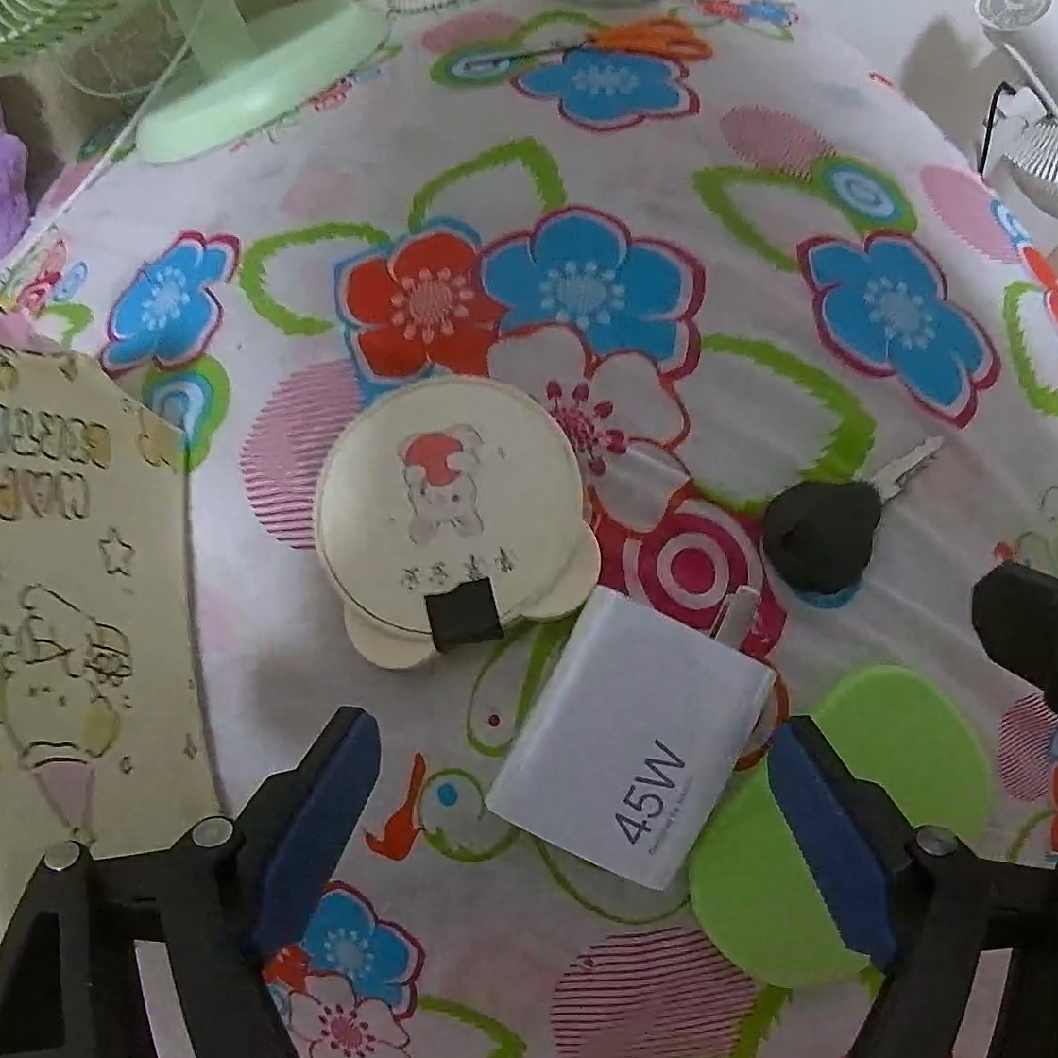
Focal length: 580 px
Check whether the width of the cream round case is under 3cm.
no

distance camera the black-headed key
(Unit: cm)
The camera is 14.8cm from the black-headed key.

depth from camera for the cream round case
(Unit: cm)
14.9cm, roughly.

